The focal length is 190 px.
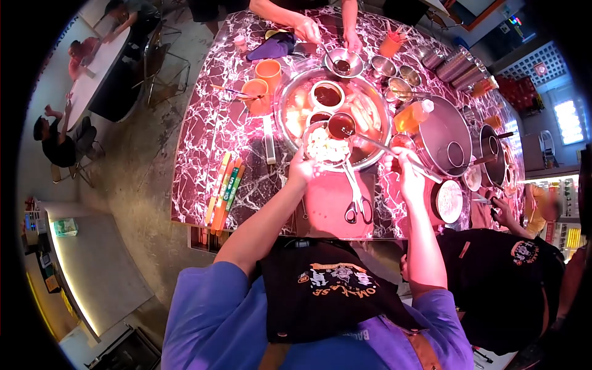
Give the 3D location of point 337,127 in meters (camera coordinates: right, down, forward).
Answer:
(0.095, -0.182, 0.515)

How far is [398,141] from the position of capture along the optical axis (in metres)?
0.658

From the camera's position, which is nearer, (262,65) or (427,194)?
(262,65)

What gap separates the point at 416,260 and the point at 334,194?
349 mm

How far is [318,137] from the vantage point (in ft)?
1.861

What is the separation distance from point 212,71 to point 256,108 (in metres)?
0.338

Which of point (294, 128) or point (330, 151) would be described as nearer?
point (330, 151)

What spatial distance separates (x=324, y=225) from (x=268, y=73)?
0.541 meters

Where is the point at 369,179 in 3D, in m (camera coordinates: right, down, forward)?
(0.228, -0.041, 0.643)

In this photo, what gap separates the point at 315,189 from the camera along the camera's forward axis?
0.628 metres

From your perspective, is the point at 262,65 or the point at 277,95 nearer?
the point at 262,65

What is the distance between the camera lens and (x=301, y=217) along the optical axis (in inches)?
24.35

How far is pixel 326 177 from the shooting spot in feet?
2.081

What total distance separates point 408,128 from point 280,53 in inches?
23.87

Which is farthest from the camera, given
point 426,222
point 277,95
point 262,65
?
point 277,95

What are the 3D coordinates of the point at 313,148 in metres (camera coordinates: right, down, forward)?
(0.027, -0.130, 0.562)

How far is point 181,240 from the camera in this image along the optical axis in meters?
1.349

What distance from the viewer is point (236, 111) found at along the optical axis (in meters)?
0.620

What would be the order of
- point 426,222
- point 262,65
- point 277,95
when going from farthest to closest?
point 277,95, point 262,65, point 426,222

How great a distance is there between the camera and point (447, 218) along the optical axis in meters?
0.639

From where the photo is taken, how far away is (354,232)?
2.081 ft

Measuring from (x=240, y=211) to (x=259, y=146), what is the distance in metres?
0.230

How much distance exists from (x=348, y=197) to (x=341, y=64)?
0.478 meters
